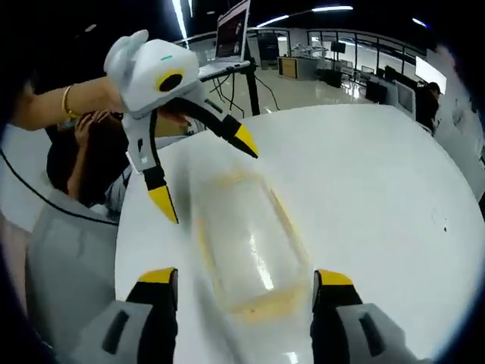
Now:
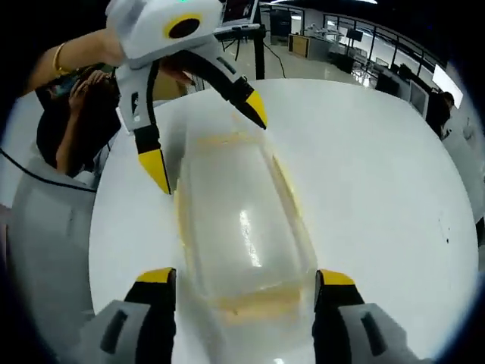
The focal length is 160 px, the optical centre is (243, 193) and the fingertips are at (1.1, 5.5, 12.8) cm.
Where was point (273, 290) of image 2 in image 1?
[279, 294]
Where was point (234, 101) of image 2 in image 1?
[226, 136]
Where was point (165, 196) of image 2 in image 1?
[176, 226]
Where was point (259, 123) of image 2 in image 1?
[251, 153]
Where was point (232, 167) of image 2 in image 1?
[237, 200]
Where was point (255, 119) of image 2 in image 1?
[247, 150]
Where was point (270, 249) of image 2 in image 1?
[274, 263]
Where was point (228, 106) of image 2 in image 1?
[224, 143]
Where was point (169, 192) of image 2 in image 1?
[177, 221]
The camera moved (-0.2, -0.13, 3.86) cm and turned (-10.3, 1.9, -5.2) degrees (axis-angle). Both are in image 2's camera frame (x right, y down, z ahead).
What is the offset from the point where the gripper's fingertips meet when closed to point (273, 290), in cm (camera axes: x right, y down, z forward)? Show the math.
Match in image 1: (279, 294)
Lens distortion: too large to triangulate
Depth ≈ 11.5 cm
Right of the camera ≈ 2.5 cm
Down from the camera ≈ 8.1 cm
Offset = (right, down, depth) - fingertips = (2.5, 8.1, 11.5) - (1.1, 5.5, 12.8) = (1.4, 2.6, -1.3) cm
If I closed now, would that point be between the fingertips? no
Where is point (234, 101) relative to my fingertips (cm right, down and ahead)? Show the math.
Match in image 1: (226, 136)
Lens distortion: too large to triangulate
Depth ≈ 15.5 cm
Right of the camera ≈ -1.0 cm
Down from the camera ≈ -10.2 cm
Offset = (right, down, depth) - fingertips = (-1.0, -10.2, 15.5) - (1.1, 5.5, 12.8) = (-2.1, -15.7, 2.7) cm
If I closed now, would that point be between the fingertips? no
